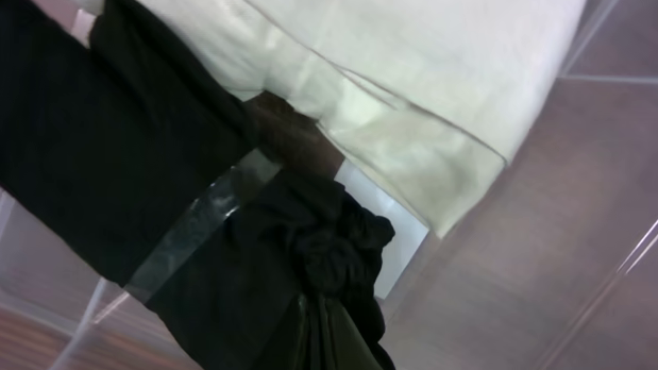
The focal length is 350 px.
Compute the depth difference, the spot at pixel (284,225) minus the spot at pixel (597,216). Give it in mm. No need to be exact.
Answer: Approximately -85 mm.
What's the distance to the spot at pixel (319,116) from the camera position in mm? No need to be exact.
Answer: Depth: 144 mm.
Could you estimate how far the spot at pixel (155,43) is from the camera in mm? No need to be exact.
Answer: Close to 125 mm.
